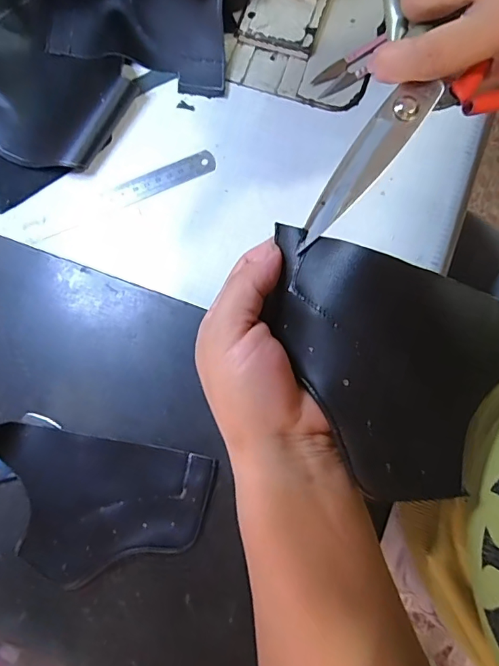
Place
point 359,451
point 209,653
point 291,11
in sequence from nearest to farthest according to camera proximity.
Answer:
point 359,451 → point 209,653 → point 291,11

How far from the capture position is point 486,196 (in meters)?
1.124

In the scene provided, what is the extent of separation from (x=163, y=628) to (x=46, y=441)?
14.8cm

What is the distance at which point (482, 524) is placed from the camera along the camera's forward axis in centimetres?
21.4

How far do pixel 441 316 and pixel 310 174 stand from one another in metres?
0.213

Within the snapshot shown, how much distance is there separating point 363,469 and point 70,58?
0.406 m

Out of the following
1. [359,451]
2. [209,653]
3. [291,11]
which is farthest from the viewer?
[291,11]

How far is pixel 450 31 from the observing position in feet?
0.640

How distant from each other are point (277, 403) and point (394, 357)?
0.055 metres

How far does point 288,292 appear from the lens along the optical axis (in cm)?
22.2

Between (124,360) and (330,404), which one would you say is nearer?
(330,404)

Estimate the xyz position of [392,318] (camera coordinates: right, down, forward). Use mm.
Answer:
(63, -7, 208)

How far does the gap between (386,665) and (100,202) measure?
35.5cm

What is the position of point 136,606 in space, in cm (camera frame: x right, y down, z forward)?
(-7.6, 18.1, 33.0)

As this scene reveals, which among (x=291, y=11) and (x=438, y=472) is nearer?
(x=438, y=472)

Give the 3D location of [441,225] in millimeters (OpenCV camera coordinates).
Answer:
(154, -87, 373)

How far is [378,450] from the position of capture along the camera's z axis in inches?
8.33

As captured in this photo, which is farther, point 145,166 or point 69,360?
point 145,166

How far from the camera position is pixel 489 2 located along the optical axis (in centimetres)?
18.5

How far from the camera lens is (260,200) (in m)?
0.379

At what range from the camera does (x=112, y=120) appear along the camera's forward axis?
0.376m

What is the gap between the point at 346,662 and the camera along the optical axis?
0.691ft

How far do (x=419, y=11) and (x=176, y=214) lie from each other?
0.227m
